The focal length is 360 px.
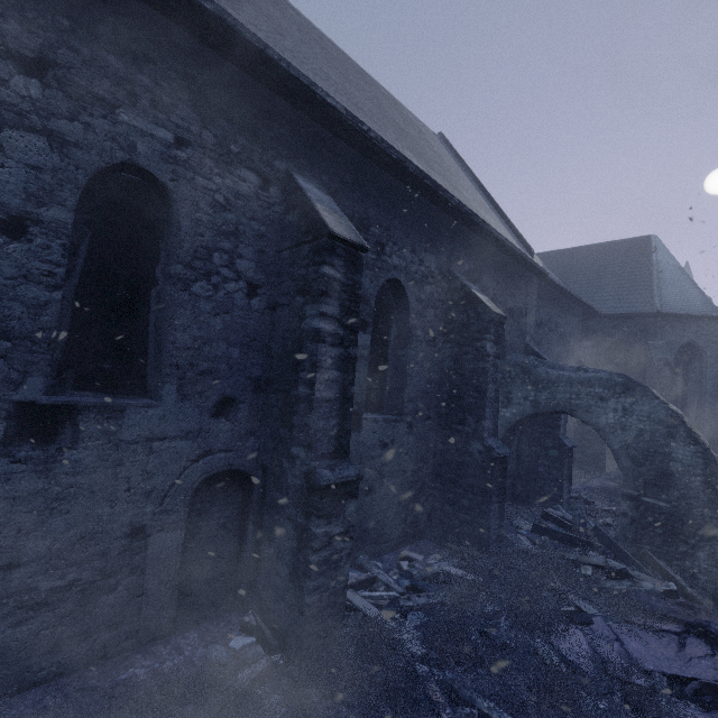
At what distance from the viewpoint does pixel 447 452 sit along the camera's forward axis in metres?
7.70

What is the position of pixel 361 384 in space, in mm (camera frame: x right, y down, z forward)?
(50, 449, 6387)

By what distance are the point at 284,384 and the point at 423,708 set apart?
3.69m

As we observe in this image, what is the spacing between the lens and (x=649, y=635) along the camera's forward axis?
16.2 feet

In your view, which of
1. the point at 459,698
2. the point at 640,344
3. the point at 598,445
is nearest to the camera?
the point at 459,698

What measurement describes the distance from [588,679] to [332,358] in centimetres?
463

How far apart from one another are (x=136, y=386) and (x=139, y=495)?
1.25 m

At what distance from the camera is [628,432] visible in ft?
24.8

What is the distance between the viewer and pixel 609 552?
24.3ft

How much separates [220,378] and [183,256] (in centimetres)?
156

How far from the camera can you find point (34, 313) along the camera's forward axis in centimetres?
343

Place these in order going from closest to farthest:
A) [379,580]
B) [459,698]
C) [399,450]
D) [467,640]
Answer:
[459,698] < [467,640] < [379,580] < [399,450]

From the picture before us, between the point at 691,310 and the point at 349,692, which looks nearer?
the point at 349,692

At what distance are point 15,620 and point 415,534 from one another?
6.24 metres

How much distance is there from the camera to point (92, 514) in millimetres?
3783

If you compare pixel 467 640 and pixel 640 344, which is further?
pixel 640 344

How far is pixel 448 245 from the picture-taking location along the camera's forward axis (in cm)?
807

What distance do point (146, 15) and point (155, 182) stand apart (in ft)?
5.78

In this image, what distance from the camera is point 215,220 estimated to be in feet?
15.0

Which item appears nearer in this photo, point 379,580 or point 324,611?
point 324,611

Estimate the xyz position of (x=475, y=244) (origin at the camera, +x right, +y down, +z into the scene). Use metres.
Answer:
(2.87, -2.84, 8.86)

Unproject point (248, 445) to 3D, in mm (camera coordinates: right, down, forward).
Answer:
(-1526, 1201, 4957)

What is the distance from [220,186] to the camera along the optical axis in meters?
4.59
